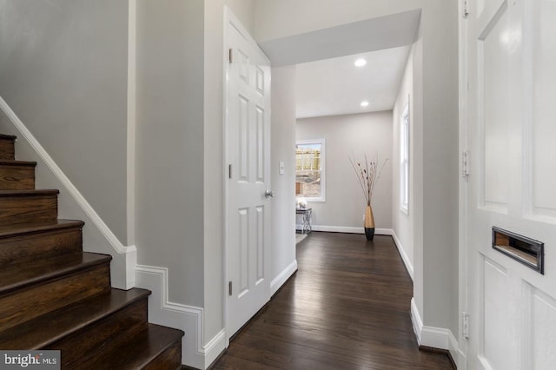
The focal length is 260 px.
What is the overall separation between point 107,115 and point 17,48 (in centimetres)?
107

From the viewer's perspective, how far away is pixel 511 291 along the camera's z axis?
0.92 meters

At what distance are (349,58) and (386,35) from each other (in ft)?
4.61

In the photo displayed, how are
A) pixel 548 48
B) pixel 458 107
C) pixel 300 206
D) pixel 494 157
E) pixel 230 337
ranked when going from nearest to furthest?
1. pixel 548 48
2. pixel 494 157
3. pixel 458 107
4. pixel 230 337
5. pixel 300 206

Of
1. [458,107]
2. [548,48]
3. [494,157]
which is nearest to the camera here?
[548,48]

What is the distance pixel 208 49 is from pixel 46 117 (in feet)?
4.19

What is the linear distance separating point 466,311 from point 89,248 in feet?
6.95

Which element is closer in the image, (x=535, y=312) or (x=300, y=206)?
(x=535, y=312)

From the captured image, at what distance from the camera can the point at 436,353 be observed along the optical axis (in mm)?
1583

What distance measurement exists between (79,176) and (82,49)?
0.83m

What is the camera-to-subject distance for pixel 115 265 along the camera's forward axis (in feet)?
5.03

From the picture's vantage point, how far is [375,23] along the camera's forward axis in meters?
1.76

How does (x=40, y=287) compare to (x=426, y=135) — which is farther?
(x=426, y=135)

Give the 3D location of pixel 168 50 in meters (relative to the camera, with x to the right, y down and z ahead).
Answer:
(-0.64, -0.79, 1.53)

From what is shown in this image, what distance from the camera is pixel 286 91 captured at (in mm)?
2846

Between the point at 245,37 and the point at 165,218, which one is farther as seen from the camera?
the point at 245,37

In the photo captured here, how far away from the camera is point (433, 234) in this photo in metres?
1.62

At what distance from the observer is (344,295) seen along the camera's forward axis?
7.94 ft

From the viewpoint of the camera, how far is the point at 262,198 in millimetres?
2174

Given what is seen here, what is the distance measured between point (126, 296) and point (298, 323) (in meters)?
1.17

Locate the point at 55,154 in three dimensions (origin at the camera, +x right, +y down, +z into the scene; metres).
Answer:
(-1.50, -0.21, 1.76)

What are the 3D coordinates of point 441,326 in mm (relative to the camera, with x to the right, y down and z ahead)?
(1008, 869, 1604)

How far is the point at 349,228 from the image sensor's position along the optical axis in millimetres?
5738
